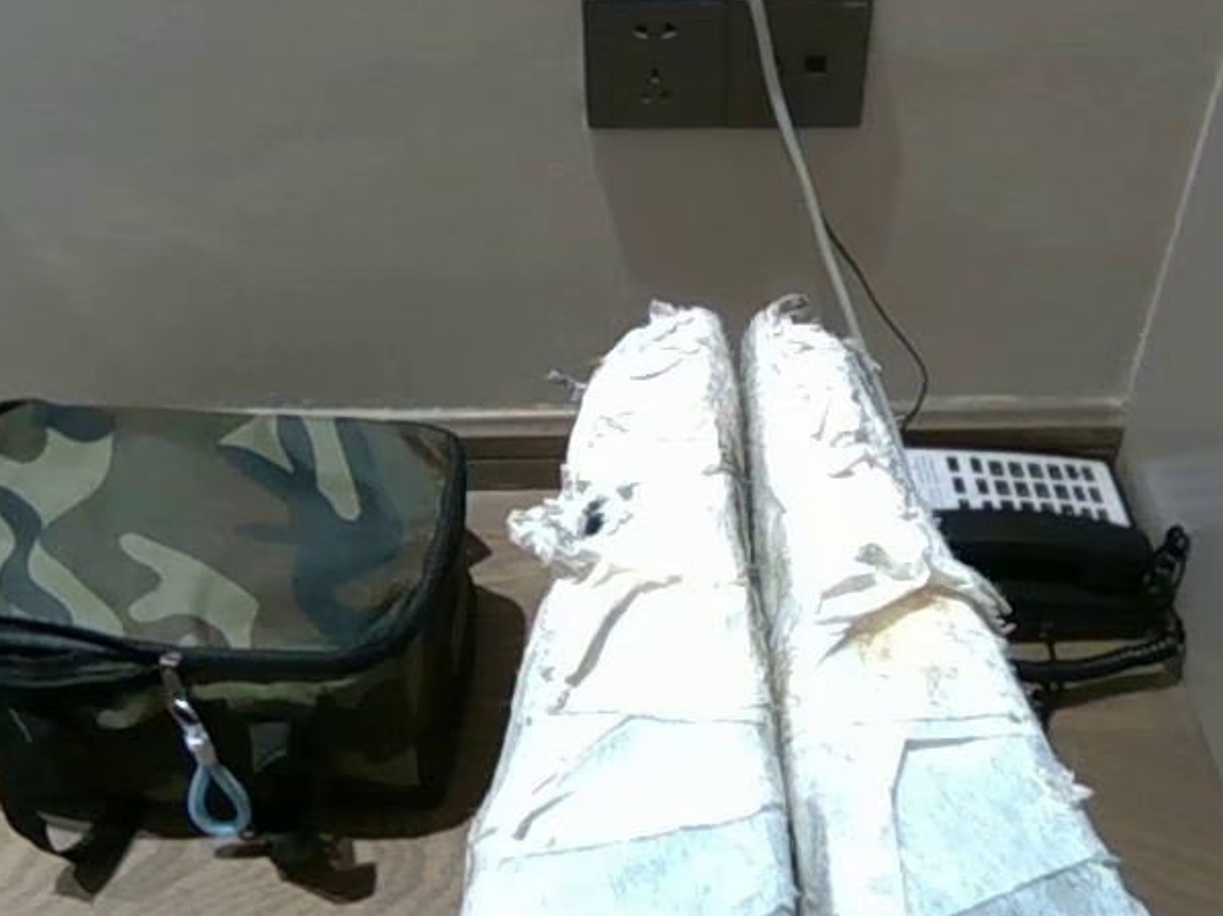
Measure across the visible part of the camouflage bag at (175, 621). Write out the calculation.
Real span ≈ 25.0 cm
Endpoints: (166, 813), (186, 411)
Apparent span = √((186 - 166)² + (813 - 411)²) = 402 px
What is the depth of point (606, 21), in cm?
79.0
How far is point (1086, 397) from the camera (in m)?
1.008
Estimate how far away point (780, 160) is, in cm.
86.2
